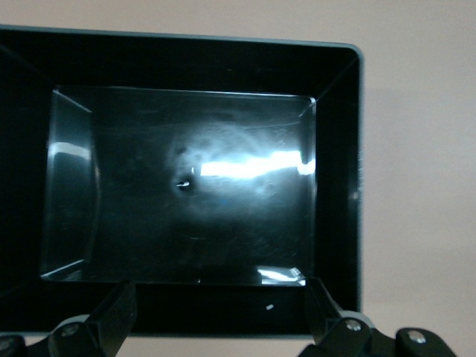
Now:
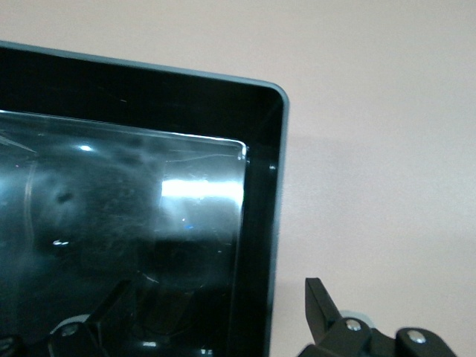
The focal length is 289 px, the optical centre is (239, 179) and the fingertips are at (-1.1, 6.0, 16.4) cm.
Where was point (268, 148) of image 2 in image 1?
[343, 102]
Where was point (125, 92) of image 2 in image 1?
[234, 62]
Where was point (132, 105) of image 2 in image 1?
[234, 73]
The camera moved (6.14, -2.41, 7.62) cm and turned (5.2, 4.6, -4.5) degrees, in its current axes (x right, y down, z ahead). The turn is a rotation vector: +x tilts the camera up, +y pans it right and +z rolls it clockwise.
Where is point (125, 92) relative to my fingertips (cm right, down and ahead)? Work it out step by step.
Match in image 1: (234, 62)
Lens distortion: small
Corrected for the turn = (234, 62) rotated by (-5.2, -4.6, 4.5) degrees = (219, 90)
Shift in x = 219 - 125 = 94 px
Pixels from centre = 219 - 239 = -20 px
Depth = (focal length · move right - pixels from centre · move ahead) / shift = (289 · 6.14 - (-20) · 7.62) / 94 = (1774.46 - (-152.4)) / 94 = 1926.86 / 94 = 20.5 cm
Right of the camera ≈ -8.2 cm
Down from the camera ≈ -6.2 cm
From the fingertips = (right, down, depth) - fingertips = (-8.2, -6.2, 20.5) - (-1.1, 6.0, 16.4) = (-7.1, -12.2, 4.1) cm
Would the fingertips close on that exact spot? no
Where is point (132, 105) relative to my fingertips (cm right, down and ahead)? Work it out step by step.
Match in image 1: (234, 73)
Lens distortion: small
Corrected for the turn = (234, 73) rotated by (-5.2, -4.6, 4.5) degrees = (218, 101)
Shift in x = 218 - 132 = 86 px
Pixels from centre = 218 - 239 = -21 px
Depth = (focal length · move right - pixels from centre · move ahead) / shift = (289 · 6.14 - (-21) · 7.62) / 86 = (1774.46 - (-160.02)) / 86 = 1934.48 / 86 = 22.5 cm
Right of the camera = (x - centre x) · depth / focal length = (132 - 239) · 22.5 / 289 = -8.3 cm
Down from the camera = (y - centre y) · depth / focal length = (105 - 179) · 22.5 / 289 = -5.8 cm
From the fingertips = (right, down, depth) - fingertips = (-8.3, -5.8, 22.5) - (-1.1, 6.0, 16.4) = (-7.2, -11.8, 6.1) cm
Would the fingertips close on that exact spot? no
